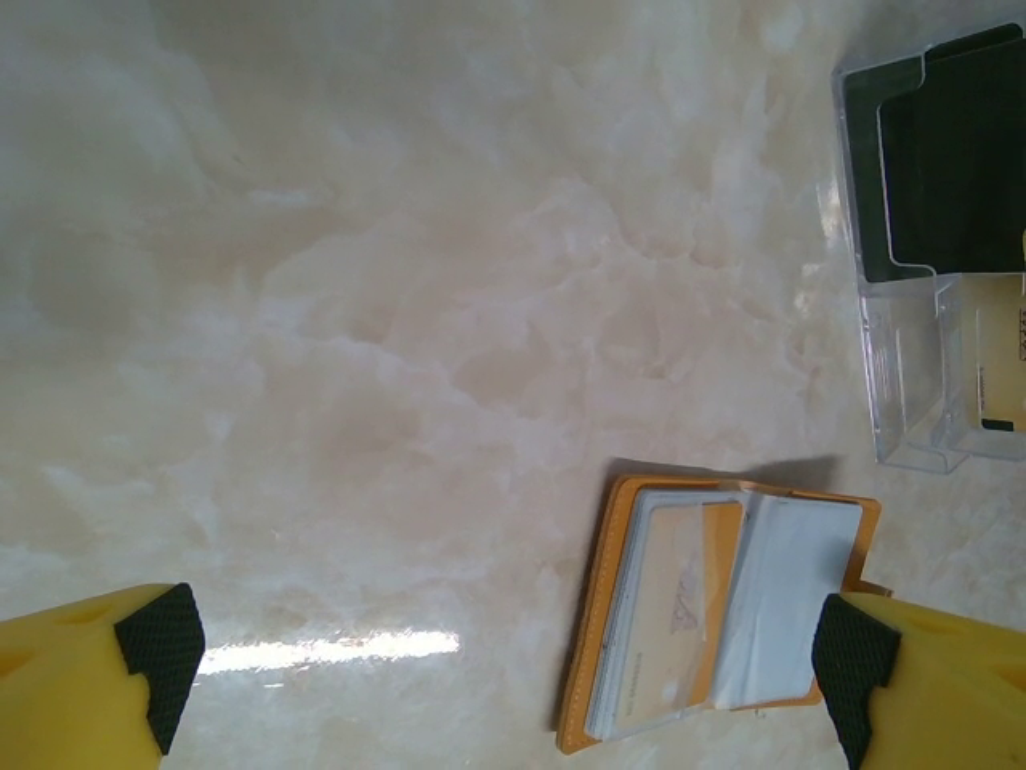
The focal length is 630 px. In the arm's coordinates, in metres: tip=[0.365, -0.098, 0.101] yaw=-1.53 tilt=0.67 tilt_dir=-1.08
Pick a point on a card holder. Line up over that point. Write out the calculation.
Card holder: pixel (714, 618)
Going straight down, the gripper lands at: (314, 472)
Gap right in the image ≈ 0.154 m
Gap up in the image ≈ -0.086 m
Image right, in the arm's axes = (cos(yaw), sin(yaw)) = (cos(-1.53), sin(-1.53)) = (0.041, -0.999)
Image up, in the arm's axes = (-sin(yaw), cos(yaw)) = (0.999, 0.041)
Move = gap right × image right + gap up × image up = 0.154 × (0.041, -0.999) + (-0.086) × (0.999, 0.041) = (-0.080, -0.157) m
New position = tip + move = (0.365, -0.098) + (-0.080, -0.157) = (0.285, -0.255) m
Distance to move = √((-0.080)² + (-0.157)²) = 0.176 m
Lined up before moving (within 0.02 m)? 0.176 ≥ 0.02, so no
